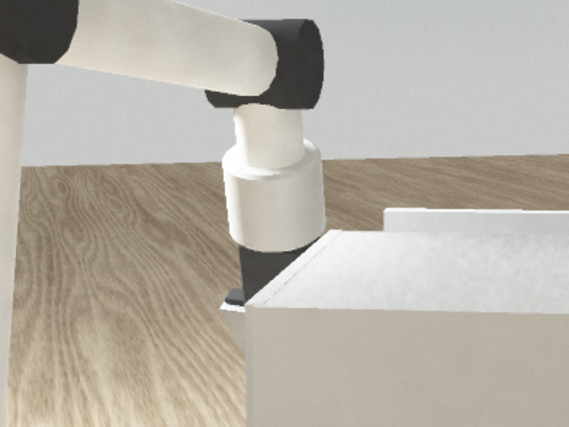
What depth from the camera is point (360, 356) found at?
58.0 cm

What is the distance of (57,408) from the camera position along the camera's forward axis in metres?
1.58

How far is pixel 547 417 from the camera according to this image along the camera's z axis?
1.858 ft

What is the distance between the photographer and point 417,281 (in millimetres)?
646

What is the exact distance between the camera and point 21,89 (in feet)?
1.94

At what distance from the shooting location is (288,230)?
906 mm
